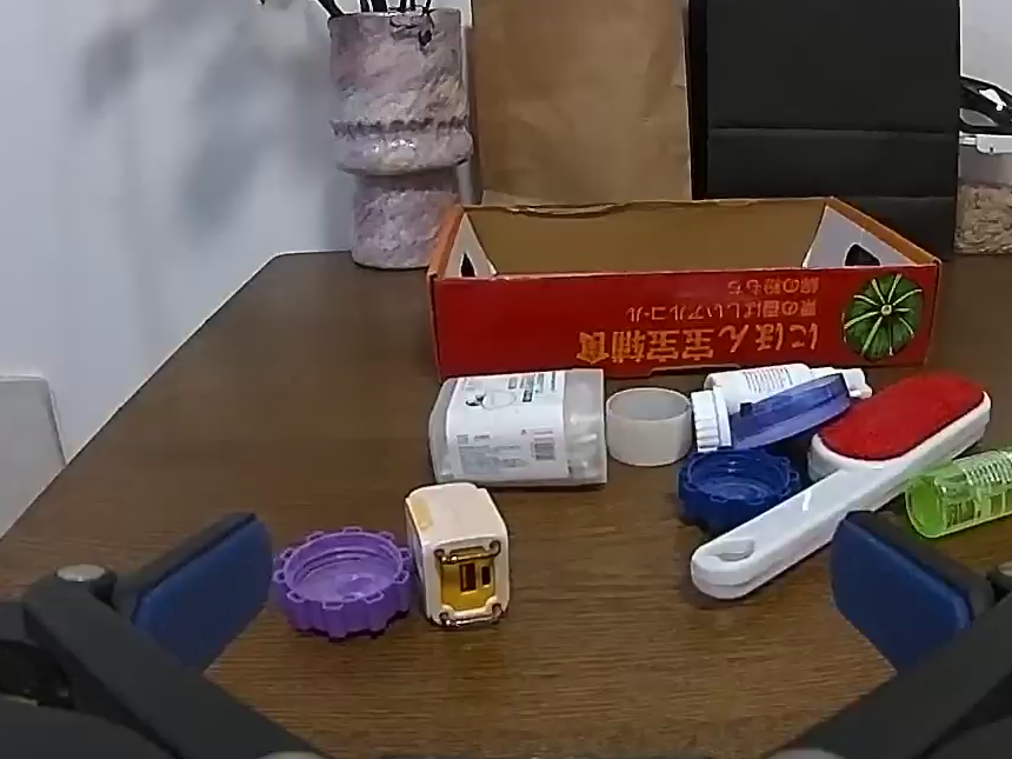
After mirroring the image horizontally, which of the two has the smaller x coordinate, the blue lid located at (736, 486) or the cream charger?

the blue lid

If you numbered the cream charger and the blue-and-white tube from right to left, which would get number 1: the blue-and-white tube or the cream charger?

the blue-and-white tube

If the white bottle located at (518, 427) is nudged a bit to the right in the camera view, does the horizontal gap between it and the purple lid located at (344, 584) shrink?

no

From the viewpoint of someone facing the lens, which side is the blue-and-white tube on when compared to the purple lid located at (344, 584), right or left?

left

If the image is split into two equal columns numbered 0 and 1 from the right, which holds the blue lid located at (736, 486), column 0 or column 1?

column 0

